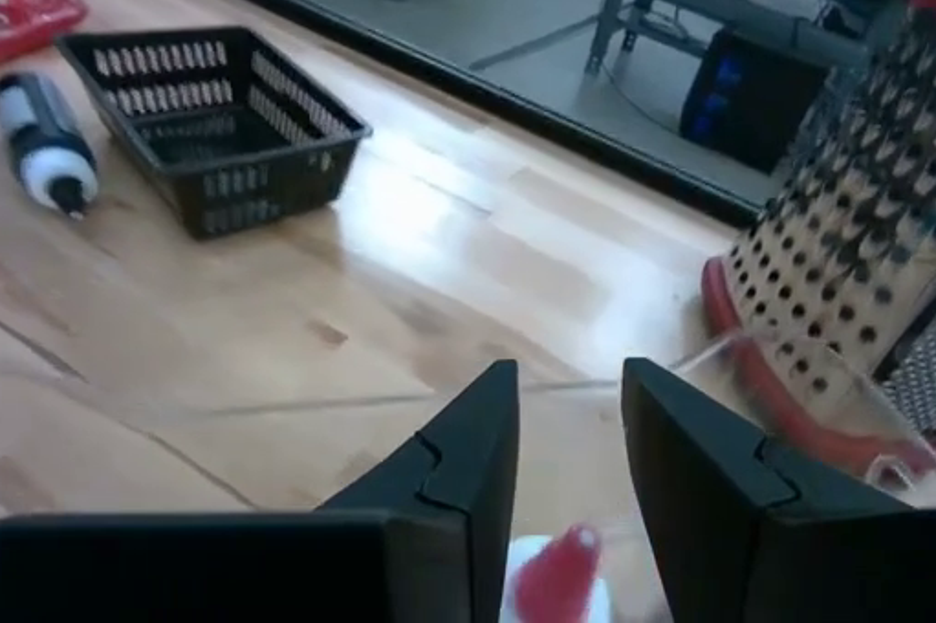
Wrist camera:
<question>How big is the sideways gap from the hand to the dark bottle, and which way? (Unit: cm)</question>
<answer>left: 24.5 centimetres</answer>
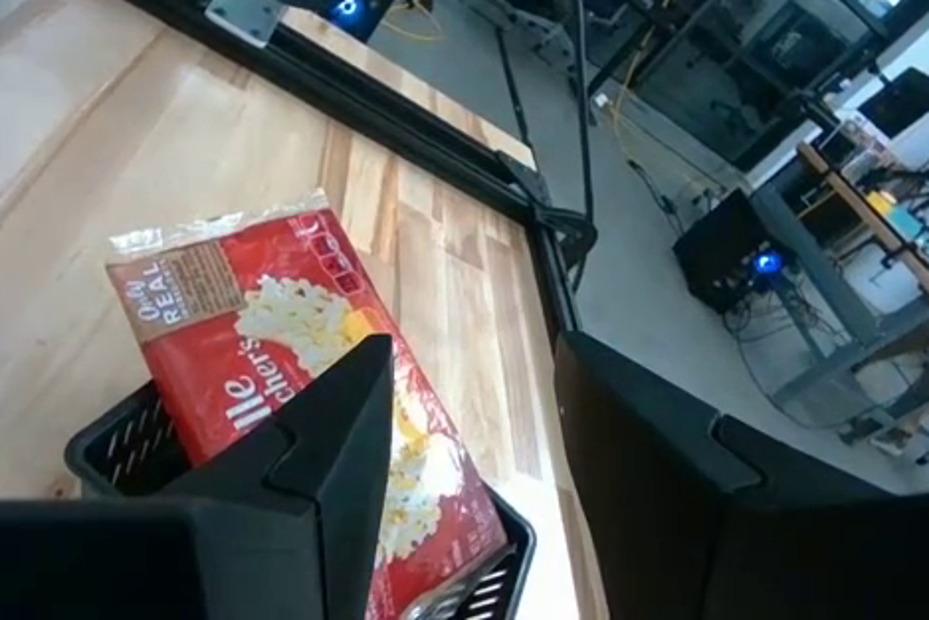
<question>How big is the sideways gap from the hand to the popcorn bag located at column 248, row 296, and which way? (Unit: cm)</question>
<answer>left: 7.8 centimetres</answer>
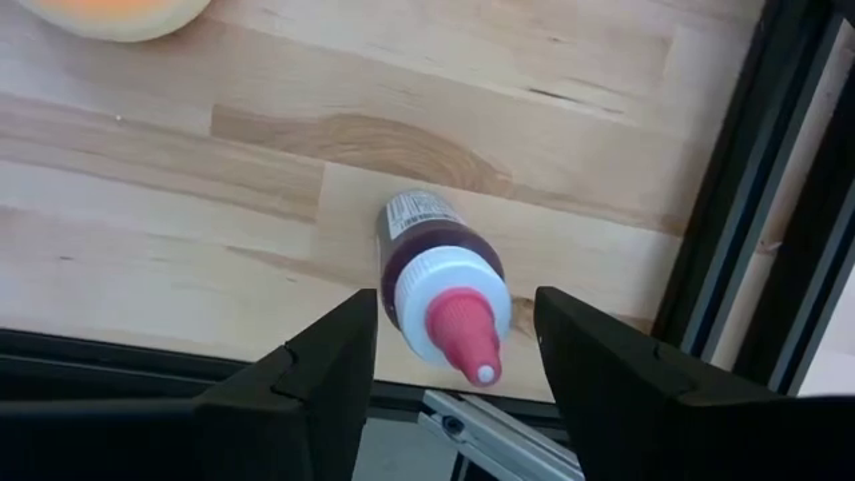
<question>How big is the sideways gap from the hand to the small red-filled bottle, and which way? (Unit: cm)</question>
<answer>left: 0.6 centimetres</answer>
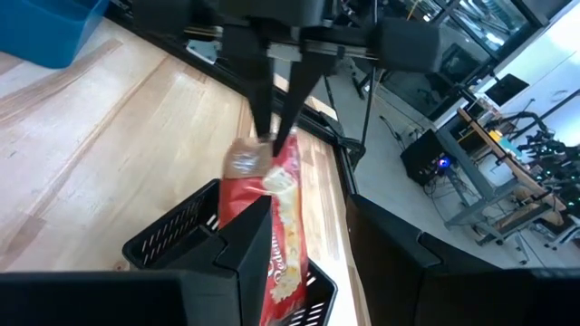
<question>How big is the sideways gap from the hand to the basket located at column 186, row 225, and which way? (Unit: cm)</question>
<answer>left: 10.3 centimetres</answer>
